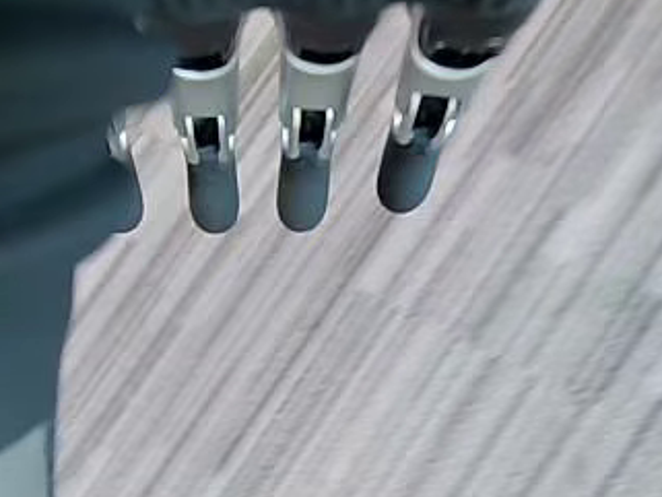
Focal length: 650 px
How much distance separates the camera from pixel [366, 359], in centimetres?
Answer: About 74.1 centimetres
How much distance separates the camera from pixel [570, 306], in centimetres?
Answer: About 71.1 centimetres
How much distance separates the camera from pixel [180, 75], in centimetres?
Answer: About 13.8 centimetres
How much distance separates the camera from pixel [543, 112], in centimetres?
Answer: About 84.0 centimetres
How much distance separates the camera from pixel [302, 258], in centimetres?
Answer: About 83.9 centimetres
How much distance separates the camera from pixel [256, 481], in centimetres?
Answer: About 70.2 centimetres
